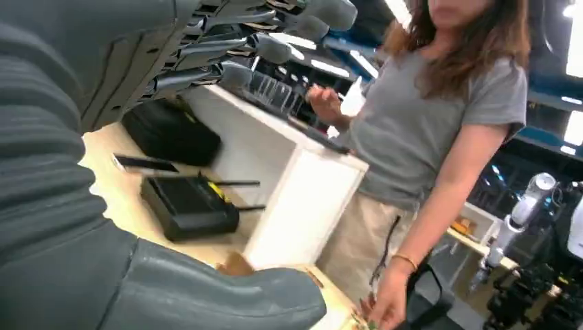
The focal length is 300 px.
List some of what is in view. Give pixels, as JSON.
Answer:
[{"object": "person", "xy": [440, 131]}]

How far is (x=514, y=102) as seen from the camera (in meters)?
0.467

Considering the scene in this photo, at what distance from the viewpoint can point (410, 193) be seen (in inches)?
21.58

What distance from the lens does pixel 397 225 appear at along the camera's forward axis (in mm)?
550
